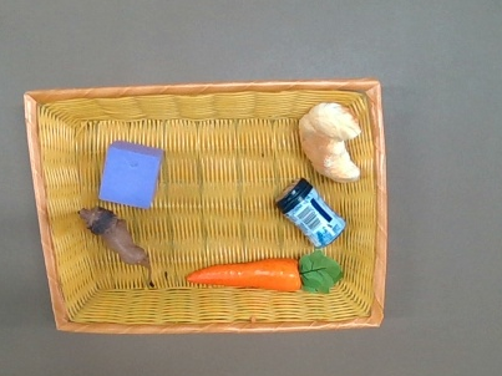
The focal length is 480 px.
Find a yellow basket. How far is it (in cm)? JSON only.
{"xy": [45, 218], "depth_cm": 55.3}
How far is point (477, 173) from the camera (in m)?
0.592
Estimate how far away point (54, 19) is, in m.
0.576
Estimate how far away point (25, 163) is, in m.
0.609
